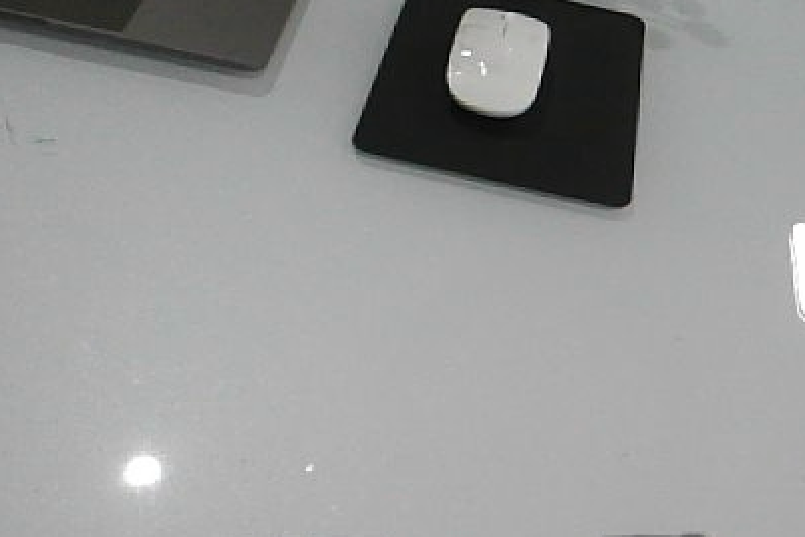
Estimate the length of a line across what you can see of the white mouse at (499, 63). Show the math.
True size ~ 5.8 cm
Endpoints: (449, 53), (542, 72)
Size in pixels = sqrt((542 - 449)**2 + (72 - 53)**2) = 95 px
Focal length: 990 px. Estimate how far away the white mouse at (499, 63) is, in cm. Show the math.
Depth = focal length * true size / size in pixels = 990 * 5.8 / 95 = 60.4 cm
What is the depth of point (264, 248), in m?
0.505
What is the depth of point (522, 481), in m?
0.439
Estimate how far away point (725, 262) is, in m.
0.553
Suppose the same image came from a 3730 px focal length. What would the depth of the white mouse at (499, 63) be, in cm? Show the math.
Depth = focal length * true size / size in pixels = 3730 * 5.8 / 95 = 227.7 cm
